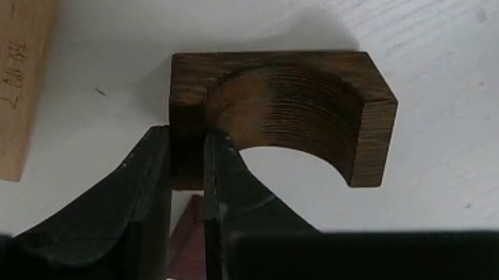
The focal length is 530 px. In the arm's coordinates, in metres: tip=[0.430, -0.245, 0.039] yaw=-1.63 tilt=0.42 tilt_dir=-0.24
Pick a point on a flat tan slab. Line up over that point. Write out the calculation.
Flat tan slab: at (3, 65)
Going straight down, the gripper lands at: (183, 100)
Gap right in the picture ≈ -0.048 m
Gap up in the picture ≈ 0.020 m
Picture right, in the arm's axes = (cos(yaw), sin(yaw)) = (cos(-1.63), sin(-1.63)) = (-0.059, -0.998)
Picture up, in the arm's axes = (-sin(yaw), cos(yaw)) = (0.998, -0.059)
Move = gap right × picture right + gap up × picture up = -0.048 × (-0.059, -0.998) + 0.020 × (0.998, -0.059) = (0.023, 0.047) m
Goal = tip + move = (0.430, -0.245) + (0.023, 0.047) = (0.453, -0.198) m
Distance to move = √(0.023² + 0.047²) = 0.052 m
Already lined up (within 0.02 m)? 0.052 ≥ 0.02, so no
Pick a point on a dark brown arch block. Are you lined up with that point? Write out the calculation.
Dark brown arch block: at (292, 117)
Going straight down, the gripper lands at: (183, 100)
Gap right in the picture ≈ 0.032 m
Gap up in the picture ≈ -0.001 m
Picture right, in the arm's axes = (cos(yaw), sin(yaw)) = (cos(-1.63), sin(-1.63)) = (-0.059, -0.998)
Picture up, in the arm's axes = (-sin(yaw), cos(yaw)) = (0.998, -0.059)
Move = gap right × picture right + gap up × picture up = 0.032 × (-0.059, -0.998) + (-0.001) × (0.998, -0.059) = (-0.003, -0.032) m
Goal = tip + move = (0.430, -0.245) + (-0.003, -0.032) = (0.427, -0.277) m
Distance to move = √((-0.003)² + (-0.032)²) = 0.032 m
Lined up (within 0.02 m)? 0.032 ≥ 0.02, so no
